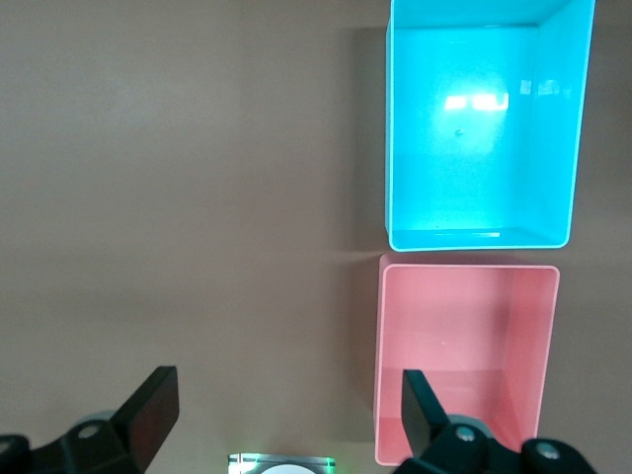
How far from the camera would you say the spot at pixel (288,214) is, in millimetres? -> 604 millimeters.
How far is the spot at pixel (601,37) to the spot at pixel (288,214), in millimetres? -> I get 519 millimeters.
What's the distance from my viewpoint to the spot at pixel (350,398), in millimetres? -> About 666 millimeters from the camera.
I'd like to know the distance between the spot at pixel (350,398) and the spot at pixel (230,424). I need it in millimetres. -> Roughly 220 millimeters.
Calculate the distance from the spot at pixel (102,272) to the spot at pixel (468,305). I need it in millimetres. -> Straight line: 608 millimeters.
